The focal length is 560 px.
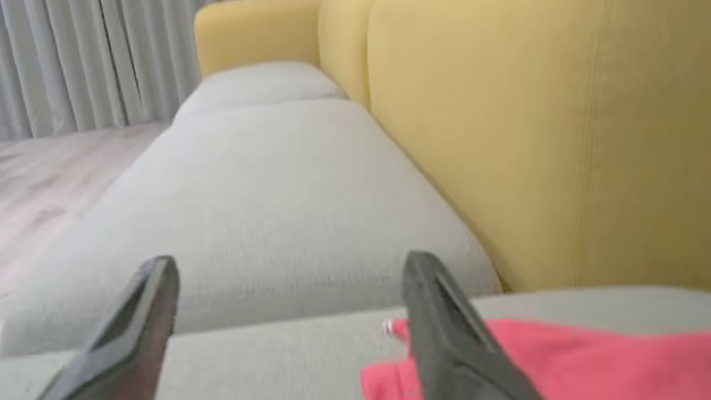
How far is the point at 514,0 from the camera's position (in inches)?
25.28

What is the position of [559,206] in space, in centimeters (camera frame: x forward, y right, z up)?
(58.7, 20.1, -0.8)

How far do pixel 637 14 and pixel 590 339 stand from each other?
1.145 ft

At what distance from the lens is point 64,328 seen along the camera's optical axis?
1.759 ft

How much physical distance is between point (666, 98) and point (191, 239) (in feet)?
1.60

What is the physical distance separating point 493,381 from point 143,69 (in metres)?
3.69

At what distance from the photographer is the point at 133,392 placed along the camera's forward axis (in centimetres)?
8.2

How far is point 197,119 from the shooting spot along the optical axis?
1.36 meters

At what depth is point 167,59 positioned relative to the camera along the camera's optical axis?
11.203 ft

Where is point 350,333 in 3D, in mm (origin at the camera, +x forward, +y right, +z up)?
(405, -4, -98)

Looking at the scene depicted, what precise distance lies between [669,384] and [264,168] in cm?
68.6

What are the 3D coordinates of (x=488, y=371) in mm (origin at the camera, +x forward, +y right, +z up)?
(80, 18, -24)

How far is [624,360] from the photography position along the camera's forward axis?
0.25 m

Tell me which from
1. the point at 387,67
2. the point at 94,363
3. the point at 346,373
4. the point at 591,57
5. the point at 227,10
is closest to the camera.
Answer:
the point at 94,363

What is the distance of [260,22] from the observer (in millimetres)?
2662

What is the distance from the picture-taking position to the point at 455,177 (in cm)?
84.6

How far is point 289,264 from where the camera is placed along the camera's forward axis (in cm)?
58.4

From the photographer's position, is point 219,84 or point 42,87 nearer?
point 219,84

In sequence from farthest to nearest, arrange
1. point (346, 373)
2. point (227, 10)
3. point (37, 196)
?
point (227, 10) > point (37, 196) > point (346, 373)

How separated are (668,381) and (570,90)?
36.3 cm

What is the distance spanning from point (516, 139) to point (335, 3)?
5.452 ft

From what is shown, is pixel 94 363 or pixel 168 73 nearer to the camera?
pixel 94 363

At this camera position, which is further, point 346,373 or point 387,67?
point 387,67
